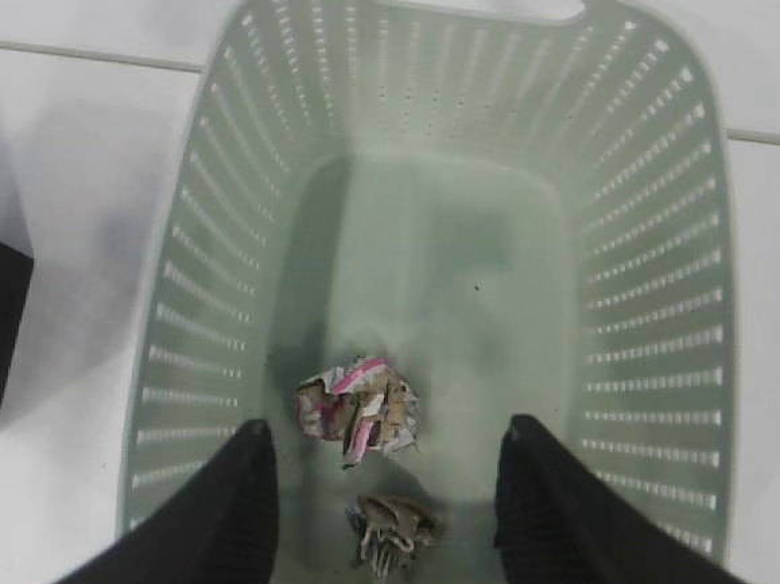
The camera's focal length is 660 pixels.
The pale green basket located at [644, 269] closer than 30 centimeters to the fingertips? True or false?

true

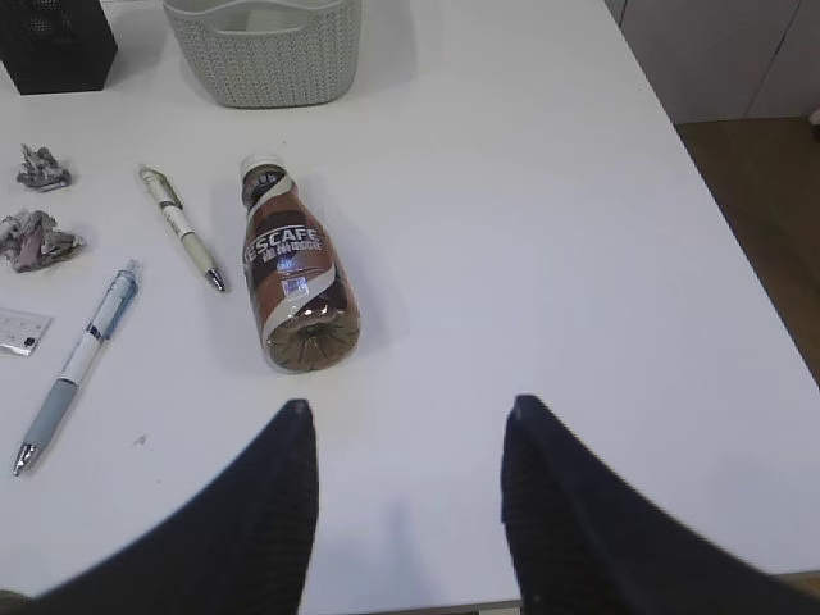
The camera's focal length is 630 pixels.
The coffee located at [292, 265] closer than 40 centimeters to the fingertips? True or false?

true

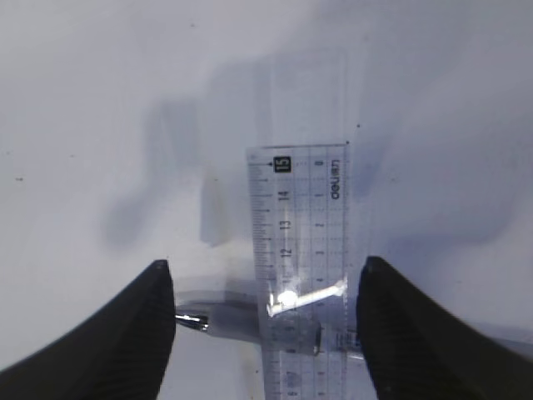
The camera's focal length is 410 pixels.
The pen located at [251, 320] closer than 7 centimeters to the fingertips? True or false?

true

